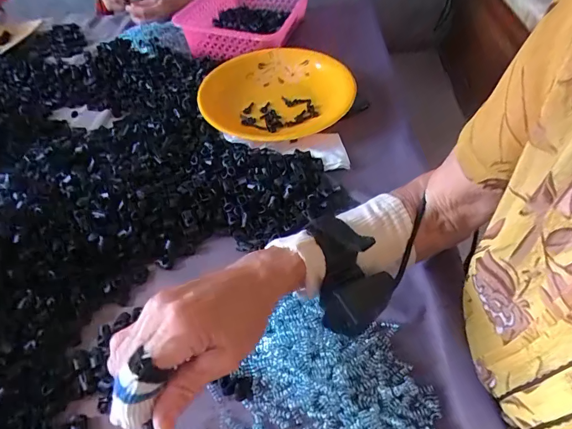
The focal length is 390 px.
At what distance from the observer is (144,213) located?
0.445 meters

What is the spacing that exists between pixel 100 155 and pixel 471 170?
0.451 meters

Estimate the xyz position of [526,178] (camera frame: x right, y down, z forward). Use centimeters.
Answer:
(16.1, -2.4, 25.9)

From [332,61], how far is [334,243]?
460 millimetres

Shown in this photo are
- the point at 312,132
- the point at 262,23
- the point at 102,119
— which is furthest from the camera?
the point at 262,23

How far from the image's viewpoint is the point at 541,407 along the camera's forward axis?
0.752ft

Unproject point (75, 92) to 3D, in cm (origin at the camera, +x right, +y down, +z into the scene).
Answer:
(-37.2, -21.5, 68.3)

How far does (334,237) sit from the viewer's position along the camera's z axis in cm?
29.7

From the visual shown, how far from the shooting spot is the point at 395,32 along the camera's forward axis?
1.663 meters

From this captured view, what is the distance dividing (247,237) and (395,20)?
5.107ft

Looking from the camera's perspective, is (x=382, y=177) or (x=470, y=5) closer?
(x=382, y=177)

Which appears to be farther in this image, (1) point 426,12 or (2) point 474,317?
(1) point 426,12

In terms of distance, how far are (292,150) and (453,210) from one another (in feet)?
0.861

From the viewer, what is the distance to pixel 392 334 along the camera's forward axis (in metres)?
0.370

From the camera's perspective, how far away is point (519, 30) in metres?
1.550

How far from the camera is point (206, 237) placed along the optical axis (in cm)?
45.7

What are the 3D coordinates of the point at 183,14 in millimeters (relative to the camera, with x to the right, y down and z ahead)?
(-193, -376, 727)

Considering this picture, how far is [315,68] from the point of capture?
66.7cm

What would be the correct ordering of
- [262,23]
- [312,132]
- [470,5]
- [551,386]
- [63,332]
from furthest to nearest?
1. [470,5]
2. [262,23]
3. [312,132]
4. [63,332]
5. [551,386]

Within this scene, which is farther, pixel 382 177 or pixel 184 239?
pixel 382 177

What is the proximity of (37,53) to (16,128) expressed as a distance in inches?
12.27

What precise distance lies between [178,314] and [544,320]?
0.718ft

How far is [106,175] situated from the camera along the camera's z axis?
0.480 meters
